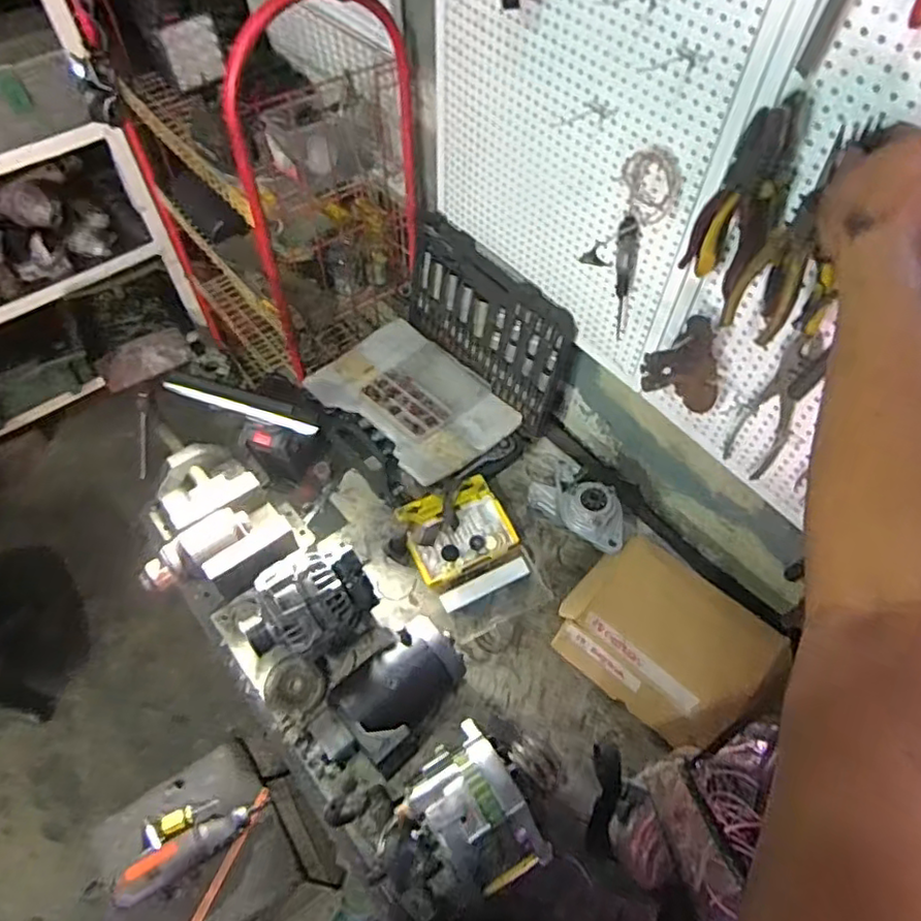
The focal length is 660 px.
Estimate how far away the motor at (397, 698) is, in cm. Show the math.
Endpoints: (430, 621), (326, 764)
Actual span ≈ 25.9 cm
Span in the image = √((430 − 326)² + (764 − 621)²) = 177 px
Depth = focal length × actual span ÷ span in the image = 660 × 25.9 ÷ 177 = 96.6 cm
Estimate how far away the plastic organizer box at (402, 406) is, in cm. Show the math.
Endpoints: (348, 350), (480, 462)
Actual span ≈ 33.7 cm
Span in the image = √((480 − 348)² + (462 − 350)²) = 173 px
Depth = focal length × actual span ÷ span in the image = 660 × 33.7 ÷ 173 = 128.6 cm
